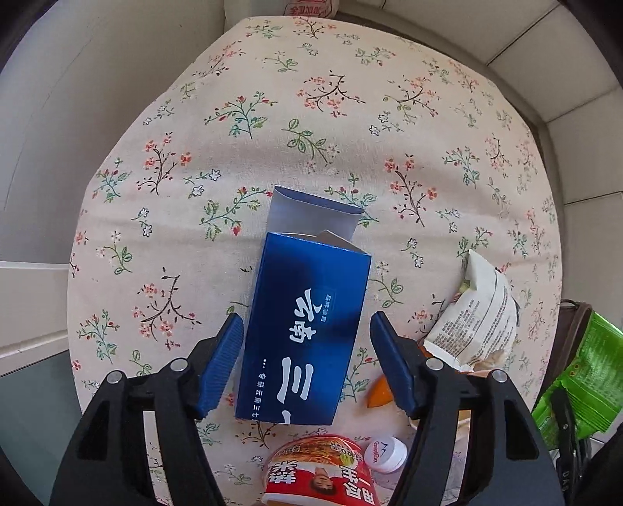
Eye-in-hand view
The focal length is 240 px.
Depth check: is pixel (161, 202) in front of pixel (461, 184) from the camera's point of view? Write 1 for yes and 0 for no.
1

What is the distance between pixel (161, 202) and pixel (329, 352), measured point to point? Reply in plain English.
The direct distance between pixel (161, 202) and pixel (329, 352) works out to 15 centimeters.

How much distance lies between pixel (461, 184) and pixel (242, 79), point to point? Reply in plain English.
Pixel (461, 184) and pixel (242, 79) sit about 22 centimeters from each other.

Depth reading at pixel (111, 306)? Reply in plain English.
Measured from the camera, pixel (111, 306) is 14 centimeters away.

Which has the larger depth value, pixel (329, 352) or pixel (196, 354)? Reply in plain English.
As for pixel (329, 352) and pixel (196, 354), the farther away is pixel (329, 352).

Along the viewing direction, how far away is pixel (273, 253)? Reply in plain English.
In this image, the depth of pixel (273, 253) is roughly 11 centimeters.

Please tell me the depth of pixel (242, 79) as seen from the camera. Reply in plain English.
Seen from the camera, pixel (242, 79) lies at a depth of 16 centimeters.

